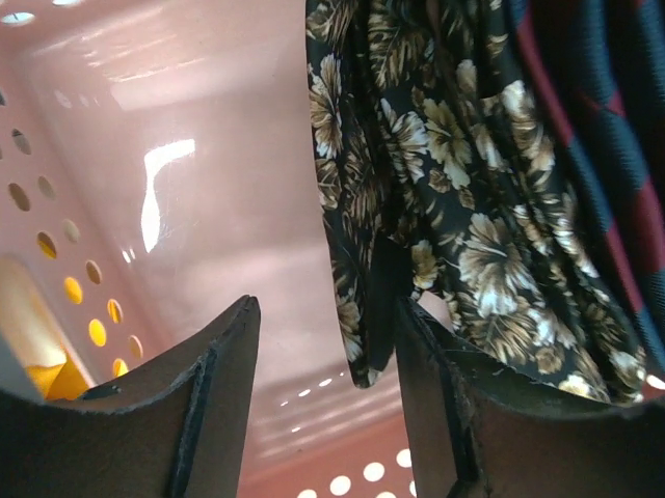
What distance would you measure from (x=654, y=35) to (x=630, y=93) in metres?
0.01

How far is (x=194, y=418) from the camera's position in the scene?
0.08 m

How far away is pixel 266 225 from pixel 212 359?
80 mm

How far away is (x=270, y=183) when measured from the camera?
0.16 metres

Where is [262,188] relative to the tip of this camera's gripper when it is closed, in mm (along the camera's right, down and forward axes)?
(-23, -41, 13)

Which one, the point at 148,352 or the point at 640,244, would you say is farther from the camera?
the point at 148,352

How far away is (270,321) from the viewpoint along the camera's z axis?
7.08 inches

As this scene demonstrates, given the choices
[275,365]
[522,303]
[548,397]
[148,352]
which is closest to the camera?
[548,397]

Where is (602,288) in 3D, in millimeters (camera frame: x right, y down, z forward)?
(80, 12, 134)

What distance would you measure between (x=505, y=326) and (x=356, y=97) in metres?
0.08

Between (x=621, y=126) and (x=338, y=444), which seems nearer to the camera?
(x=621, y=126)

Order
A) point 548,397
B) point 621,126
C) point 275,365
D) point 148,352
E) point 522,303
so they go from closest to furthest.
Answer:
point 548,397 → point 621,126 → point 522,303 → point 148,352 → point 275,365

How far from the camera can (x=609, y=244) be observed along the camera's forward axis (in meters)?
0.13

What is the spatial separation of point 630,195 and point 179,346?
0.396 feet

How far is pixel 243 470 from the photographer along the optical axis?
7.68 inches

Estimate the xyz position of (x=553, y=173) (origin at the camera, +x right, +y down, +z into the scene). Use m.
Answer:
(0.059, -0.020, 0.121)

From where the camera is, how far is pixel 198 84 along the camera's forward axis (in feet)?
0.49

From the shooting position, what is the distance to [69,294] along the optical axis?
12.7cm

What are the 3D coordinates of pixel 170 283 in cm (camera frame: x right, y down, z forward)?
(-6.1, 1.3, 16.8)

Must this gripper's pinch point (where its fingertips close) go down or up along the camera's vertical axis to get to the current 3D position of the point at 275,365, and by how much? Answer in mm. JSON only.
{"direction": "down", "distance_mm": 29}

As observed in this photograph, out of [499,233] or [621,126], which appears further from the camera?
[499,233]

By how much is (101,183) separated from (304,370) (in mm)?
107

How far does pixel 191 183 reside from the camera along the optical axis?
15.8 centimetres

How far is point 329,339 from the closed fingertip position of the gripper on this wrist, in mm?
41

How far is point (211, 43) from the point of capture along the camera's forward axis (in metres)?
0.15

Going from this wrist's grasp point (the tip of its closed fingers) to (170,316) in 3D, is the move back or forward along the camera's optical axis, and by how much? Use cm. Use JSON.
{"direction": "forward", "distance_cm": 2.2}

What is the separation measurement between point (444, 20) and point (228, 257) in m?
0.11
